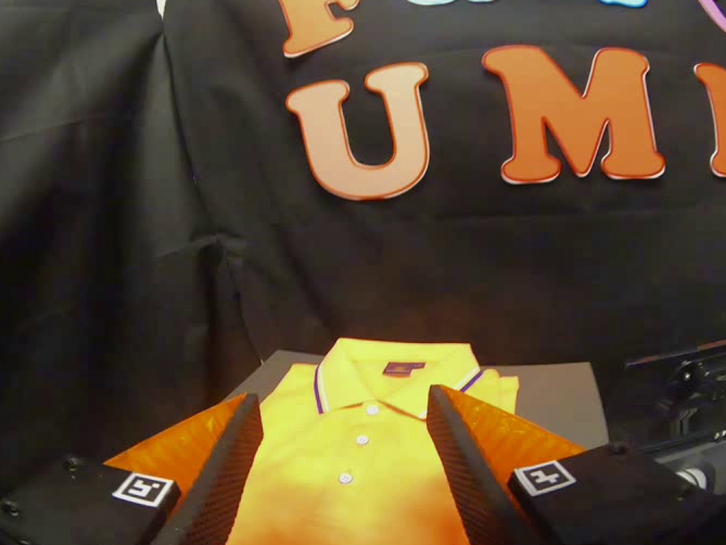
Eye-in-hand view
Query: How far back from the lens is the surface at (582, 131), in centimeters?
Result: 56.3 centimeters
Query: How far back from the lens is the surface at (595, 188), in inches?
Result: 23.7 inches
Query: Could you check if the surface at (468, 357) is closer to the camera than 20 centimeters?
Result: no
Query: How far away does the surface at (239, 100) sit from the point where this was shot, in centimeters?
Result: 76.1 centimeters
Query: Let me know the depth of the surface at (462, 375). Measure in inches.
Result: 13.6 inches
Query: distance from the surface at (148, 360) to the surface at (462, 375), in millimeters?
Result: 703 millimeters
